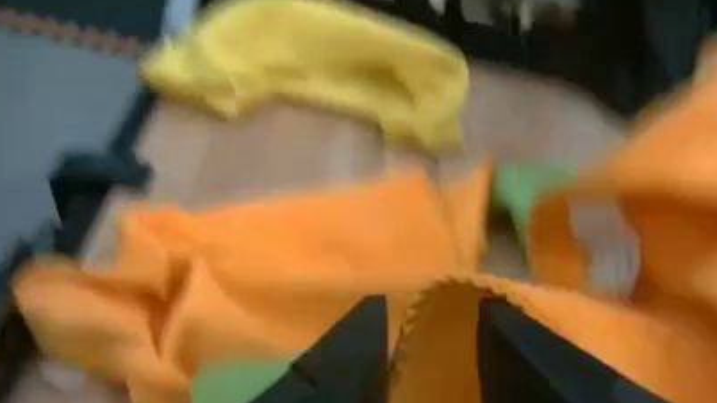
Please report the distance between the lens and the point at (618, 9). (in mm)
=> About 192mm.
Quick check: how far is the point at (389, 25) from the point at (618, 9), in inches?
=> About 13in.
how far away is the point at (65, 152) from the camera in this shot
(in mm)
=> About 408mm.
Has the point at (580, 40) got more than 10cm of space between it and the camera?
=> Yes.
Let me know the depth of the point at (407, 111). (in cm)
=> About 50cm.
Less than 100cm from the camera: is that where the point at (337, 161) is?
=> Yes.
